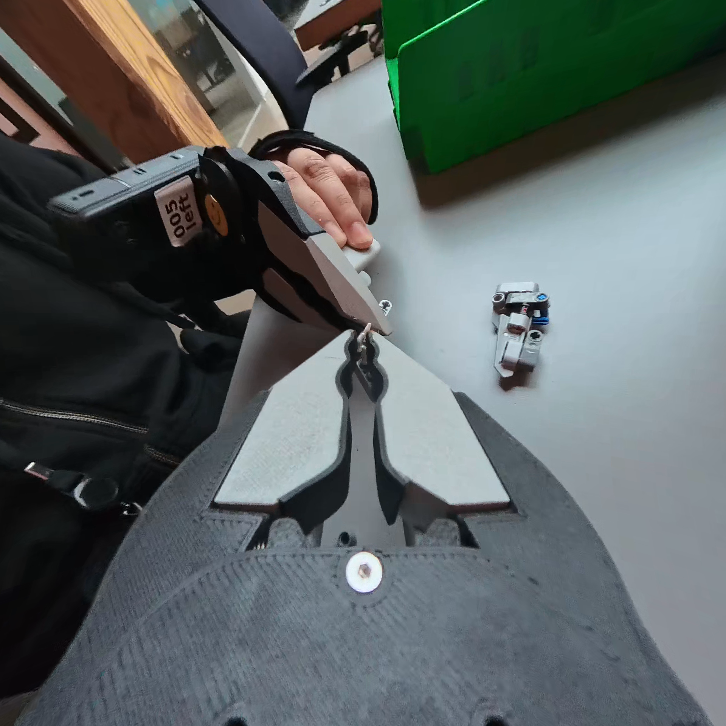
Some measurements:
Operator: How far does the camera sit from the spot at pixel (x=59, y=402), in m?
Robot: 0.254 m
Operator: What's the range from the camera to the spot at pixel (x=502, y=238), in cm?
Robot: 22.9 cm
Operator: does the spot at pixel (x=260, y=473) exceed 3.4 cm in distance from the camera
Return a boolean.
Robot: True
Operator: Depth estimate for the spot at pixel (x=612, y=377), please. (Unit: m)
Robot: 0.154 m
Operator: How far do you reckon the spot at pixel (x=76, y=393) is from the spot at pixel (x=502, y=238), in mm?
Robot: 375 mm
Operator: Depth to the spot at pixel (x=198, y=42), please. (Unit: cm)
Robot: 321.9 cm
